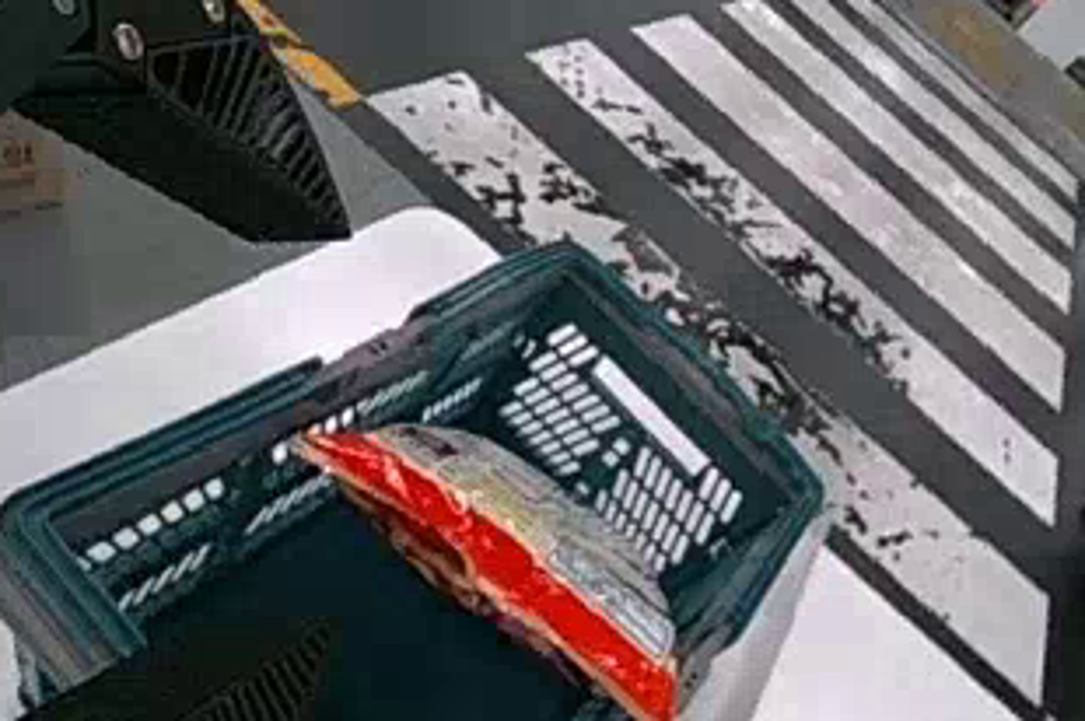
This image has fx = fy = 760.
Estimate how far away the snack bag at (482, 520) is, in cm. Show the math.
Actual span ≈ 15.4 cm
Endpoints: (361, 431), (676, 664)
Apparent span = √((676 − 361)² + (664 − 431)²) = 392 px
Distance from the camera = focal length × actual span ÷ apparent span = 760 × 15.4 ÷ 392 = 29.9 cm
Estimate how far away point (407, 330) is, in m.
0.340
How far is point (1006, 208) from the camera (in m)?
4.048
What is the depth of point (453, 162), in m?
1.921
